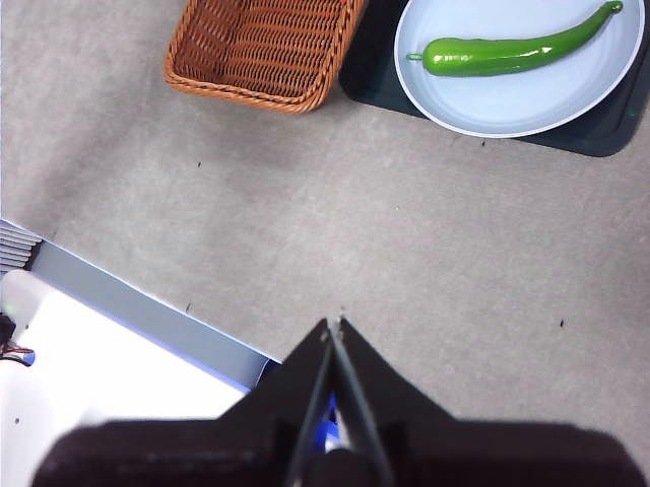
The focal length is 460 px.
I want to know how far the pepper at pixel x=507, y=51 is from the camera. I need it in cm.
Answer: 38.8 centimeters
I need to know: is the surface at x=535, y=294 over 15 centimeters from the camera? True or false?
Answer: true
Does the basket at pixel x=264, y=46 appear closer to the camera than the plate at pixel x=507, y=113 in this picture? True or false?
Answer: false
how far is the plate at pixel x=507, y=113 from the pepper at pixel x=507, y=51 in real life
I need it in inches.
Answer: 2.0 inches
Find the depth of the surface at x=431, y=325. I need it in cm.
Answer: 39.1 centimeters
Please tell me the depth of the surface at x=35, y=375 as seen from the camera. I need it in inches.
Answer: 20.7 inches
